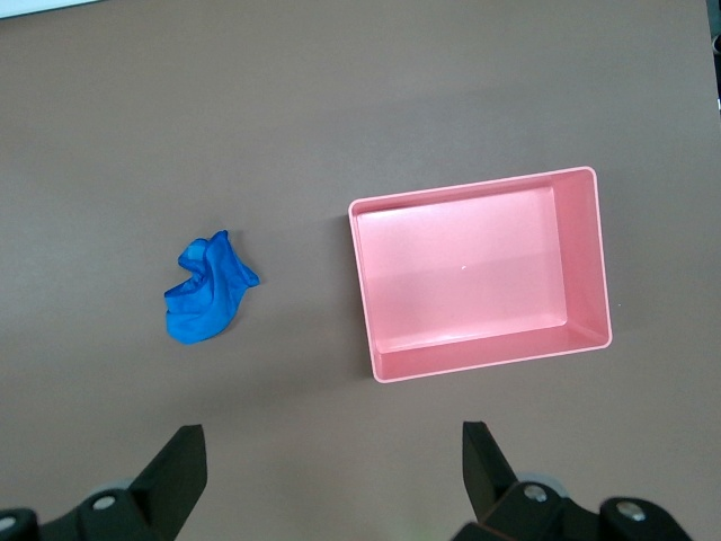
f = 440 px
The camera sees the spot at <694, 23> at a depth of 62.7 cm.
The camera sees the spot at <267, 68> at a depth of 62.2 cm.
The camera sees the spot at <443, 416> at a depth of 67.5 cm.
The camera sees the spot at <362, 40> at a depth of 62.1 cm.
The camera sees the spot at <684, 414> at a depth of 68.4 cm.
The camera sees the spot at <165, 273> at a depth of 64.9 cm.
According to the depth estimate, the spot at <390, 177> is 64.0 cm from the camera.
